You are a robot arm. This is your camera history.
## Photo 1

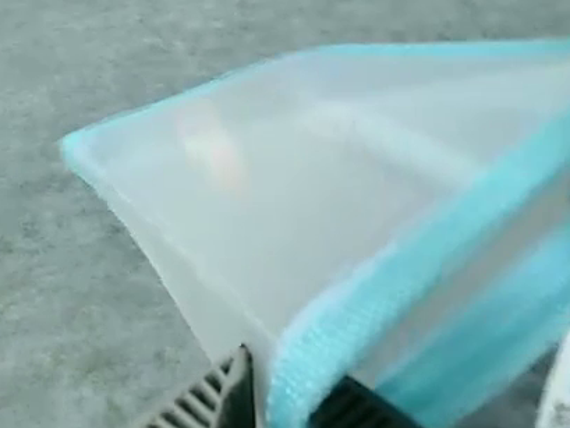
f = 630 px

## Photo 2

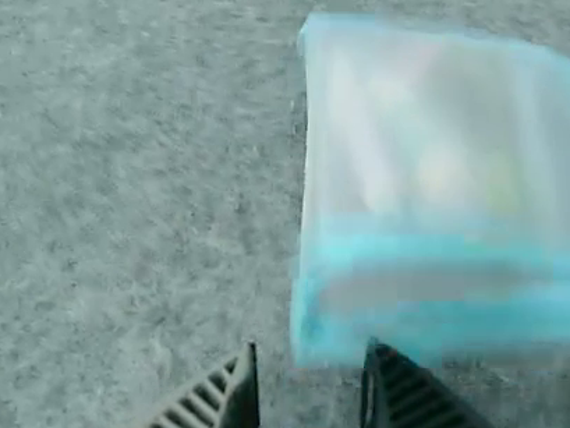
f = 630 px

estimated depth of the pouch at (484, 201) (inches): 8
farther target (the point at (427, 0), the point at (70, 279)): point at (427, 0)
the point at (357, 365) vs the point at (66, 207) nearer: point at (357, 365)
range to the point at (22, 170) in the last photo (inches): 10
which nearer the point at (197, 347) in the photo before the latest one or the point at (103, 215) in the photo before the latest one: point at (197, 347) in the photo before the latest one
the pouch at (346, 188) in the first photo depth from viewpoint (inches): 9
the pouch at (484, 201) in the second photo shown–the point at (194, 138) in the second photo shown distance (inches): 5
